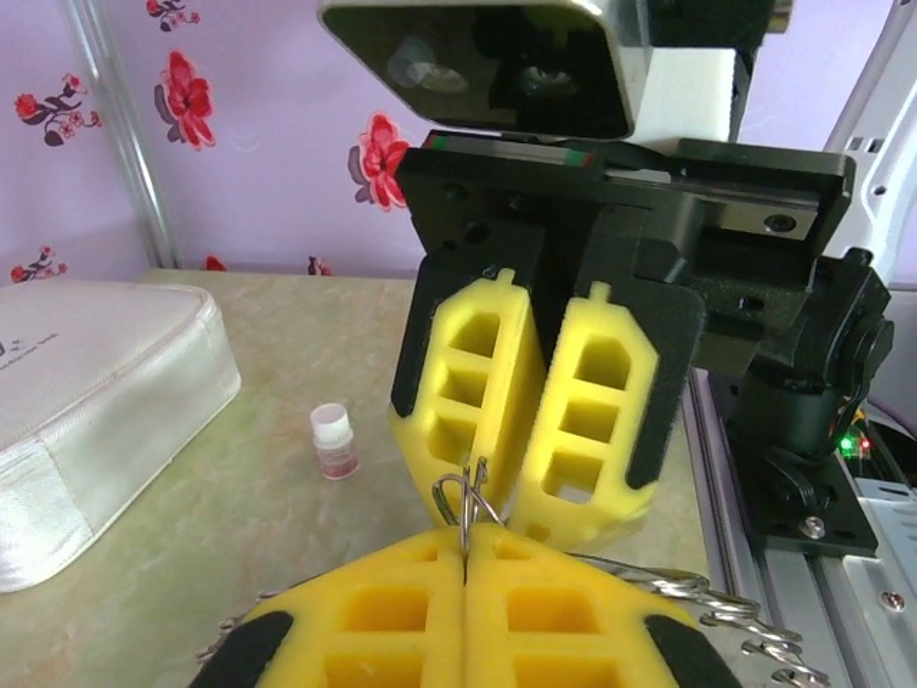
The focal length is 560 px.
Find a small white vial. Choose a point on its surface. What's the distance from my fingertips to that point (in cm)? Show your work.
Where the fingertips would meet: pixel (465, 519), depth ~ 9.5 cm
Small white vial: pixel (333, 433), depth ~ 39.2 cm
Ahead = object depth - fingertip depth = 39.2 - 9.5 = 29.7 cm
Right of the fingertips ~ -8.8 cm
Down from the fingertips ~ 3.3 cm
Total distance = sqrt(ahead**2 + right**2 + down**2) = sqrt(29.7**2 + (-8.8)**2 + 3.3**2) = 31.2 cm
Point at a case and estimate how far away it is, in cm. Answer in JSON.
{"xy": [116, 371], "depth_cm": 38.9}
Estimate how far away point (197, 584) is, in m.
0.338
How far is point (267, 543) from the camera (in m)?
0.363
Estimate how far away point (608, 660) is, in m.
0.058
